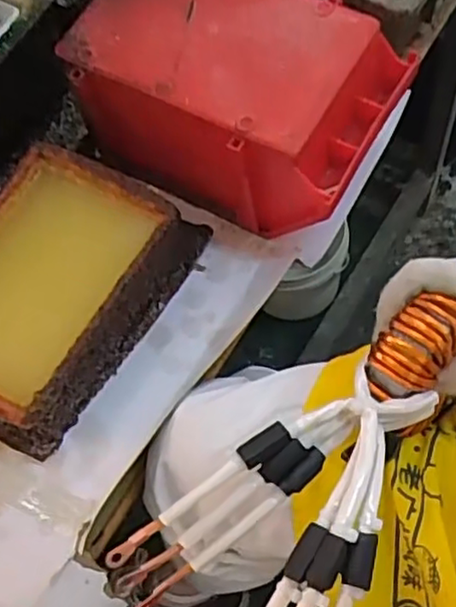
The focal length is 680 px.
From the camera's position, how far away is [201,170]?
1.823 feet

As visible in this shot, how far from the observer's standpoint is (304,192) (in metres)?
0.50

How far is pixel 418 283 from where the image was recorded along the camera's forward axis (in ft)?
1.29

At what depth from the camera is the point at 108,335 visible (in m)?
0.53

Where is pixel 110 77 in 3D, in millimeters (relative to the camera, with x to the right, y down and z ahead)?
(-81, -159, 533)

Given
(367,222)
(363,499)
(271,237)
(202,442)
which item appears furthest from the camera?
(367,222)

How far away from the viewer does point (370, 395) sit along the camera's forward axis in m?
0.38

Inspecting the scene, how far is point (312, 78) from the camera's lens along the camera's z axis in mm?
507

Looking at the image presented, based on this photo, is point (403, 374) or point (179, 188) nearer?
point (403, 374)

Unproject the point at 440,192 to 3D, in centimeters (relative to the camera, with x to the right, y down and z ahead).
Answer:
(46.2, -23.8, 147.5)

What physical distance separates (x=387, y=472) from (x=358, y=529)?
0.09m

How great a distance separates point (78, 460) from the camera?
0.52 meters

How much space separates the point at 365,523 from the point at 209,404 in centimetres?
16.6

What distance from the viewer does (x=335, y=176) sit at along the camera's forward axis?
0.52 m

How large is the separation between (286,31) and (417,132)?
2.946 feet

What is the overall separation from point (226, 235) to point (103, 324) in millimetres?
140

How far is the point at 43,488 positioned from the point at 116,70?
311mm

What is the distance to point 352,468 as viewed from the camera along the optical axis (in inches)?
14.25

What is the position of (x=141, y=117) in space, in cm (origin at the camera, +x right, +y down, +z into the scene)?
(-6.2, -13.6, 54.6)

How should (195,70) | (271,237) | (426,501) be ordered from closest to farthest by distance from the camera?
1. (426,501)
2. (195,70)
3. (271,237)

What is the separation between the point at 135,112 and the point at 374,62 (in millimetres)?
182

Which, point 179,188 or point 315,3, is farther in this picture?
point 179,188

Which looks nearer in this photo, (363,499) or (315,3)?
(363,499)
